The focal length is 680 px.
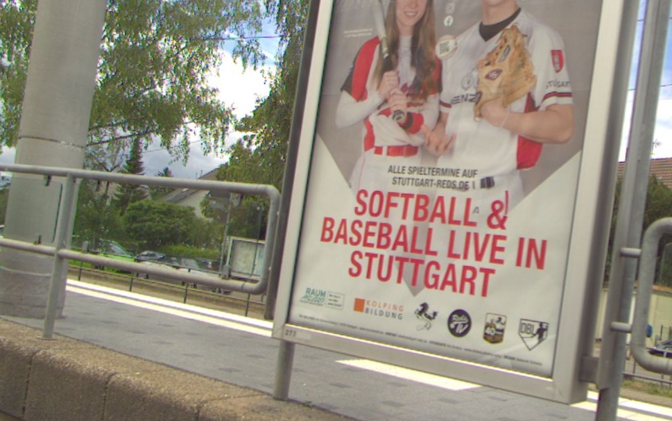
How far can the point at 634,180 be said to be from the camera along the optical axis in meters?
2.14

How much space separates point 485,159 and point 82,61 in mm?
3314

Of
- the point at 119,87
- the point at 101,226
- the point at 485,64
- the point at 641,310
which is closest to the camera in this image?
the point at 641,310

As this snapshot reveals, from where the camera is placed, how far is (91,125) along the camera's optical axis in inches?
194

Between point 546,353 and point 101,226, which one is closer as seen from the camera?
point 546,353

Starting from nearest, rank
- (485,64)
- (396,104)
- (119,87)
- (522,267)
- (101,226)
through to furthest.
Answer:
(522,267) < (485,64) < (396,104) < (101,226) < (119,87)

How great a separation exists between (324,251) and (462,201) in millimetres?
658

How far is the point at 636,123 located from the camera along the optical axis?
210 centimetres

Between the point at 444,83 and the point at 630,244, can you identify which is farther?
the point at 444,83

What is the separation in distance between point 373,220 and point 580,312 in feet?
2.98

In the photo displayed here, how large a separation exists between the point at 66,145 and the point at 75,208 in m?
0.95

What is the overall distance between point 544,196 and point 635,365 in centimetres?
63

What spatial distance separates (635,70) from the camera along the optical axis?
221 centimetres

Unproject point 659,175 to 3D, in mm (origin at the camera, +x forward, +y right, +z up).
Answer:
(2174, 1077, 118)

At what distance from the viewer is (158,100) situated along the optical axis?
2939 centimetres

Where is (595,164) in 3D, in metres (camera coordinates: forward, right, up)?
(2.18, 0.85, 0.15)

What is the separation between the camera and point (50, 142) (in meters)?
4.71

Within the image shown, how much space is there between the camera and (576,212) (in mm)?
2223

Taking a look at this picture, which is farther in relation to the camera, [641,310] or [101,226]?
[101,226]

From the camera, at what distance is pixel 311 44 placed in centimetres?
303

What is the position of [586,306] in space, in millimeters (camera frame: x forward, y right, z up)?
(2123, 813, -296)

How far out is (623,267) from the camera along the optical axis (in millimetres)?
2108

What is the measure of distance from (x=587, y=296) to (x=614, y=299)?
3.5 inches
